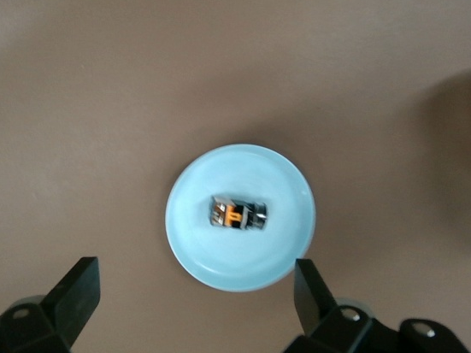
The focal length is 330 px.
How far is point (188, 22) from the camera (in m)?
0.40
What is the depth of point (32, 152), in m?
0.40
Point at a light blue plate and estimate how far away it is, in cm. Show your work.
Pixel: (229, 259)
Opposite edges: (166, 217), (314, 217)
Size in the image = 314 − 166 = 148 px
Physical size ≈ 18.8 cm
Distance = focal length × physical size / size in the image = 330 × 18.8 / 148 = 41.9 cm
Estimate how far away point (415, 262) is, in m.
0.47
